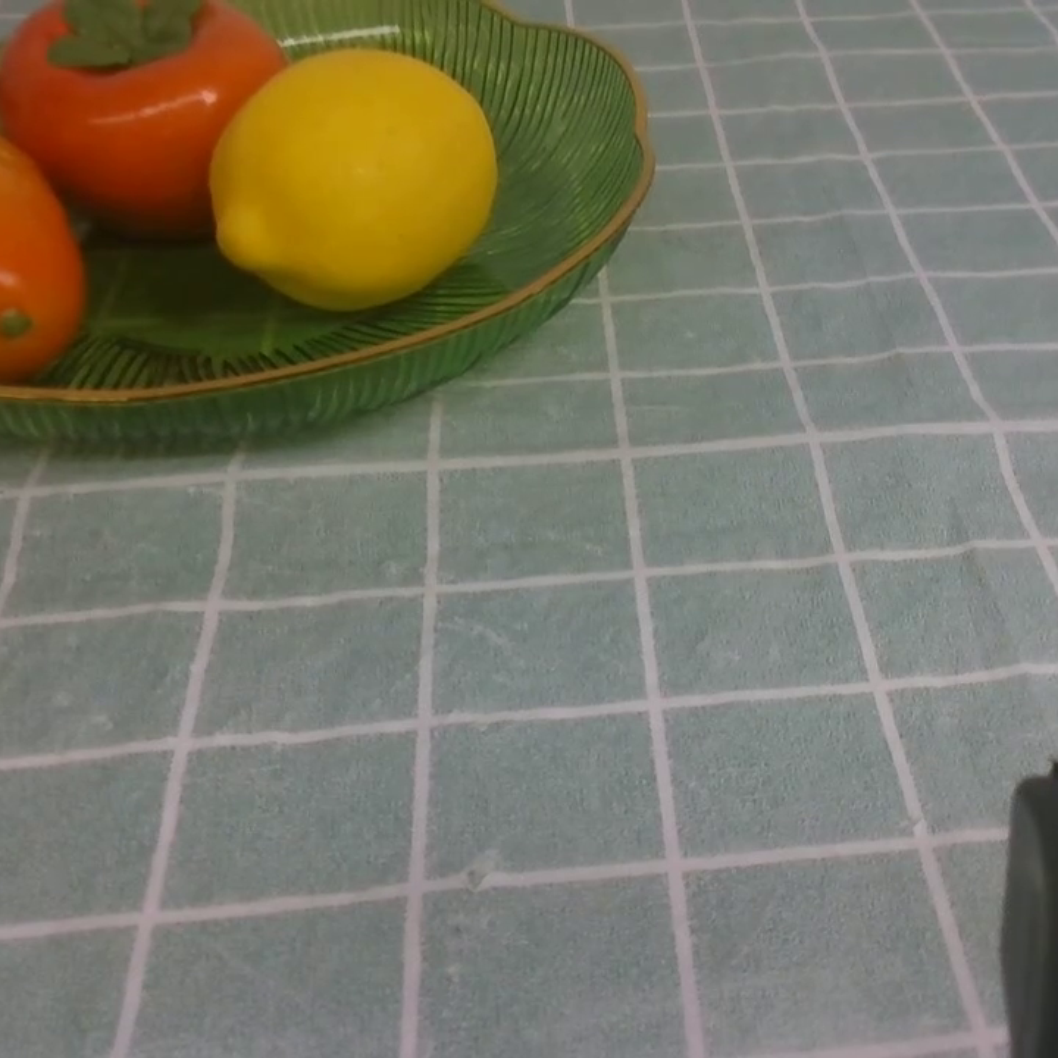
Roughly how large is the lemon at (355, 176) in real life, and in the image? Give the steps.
Physical size: about 7.6 cm
Endpoints: (286, 294), (423, 62)
Size in the image = sqrt((423 - 286)^2 + (294 - 62)^2) = 269 px
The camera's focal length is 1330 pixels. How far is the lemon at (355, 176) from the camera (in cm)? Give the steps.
Depth = focal length * physical size / size in the image = 1330 * 7.6 / 269 = 37.6 cm
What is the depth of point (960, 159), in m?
0.46
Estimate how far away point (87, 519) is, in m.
0.32
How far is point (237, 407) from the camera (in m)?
0.32
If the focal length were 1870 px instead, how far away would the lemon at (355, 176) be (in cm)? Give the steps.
Depth = focal length * physical size / size in the image = 1870 * 7.6 / 269 = 52.8 cm
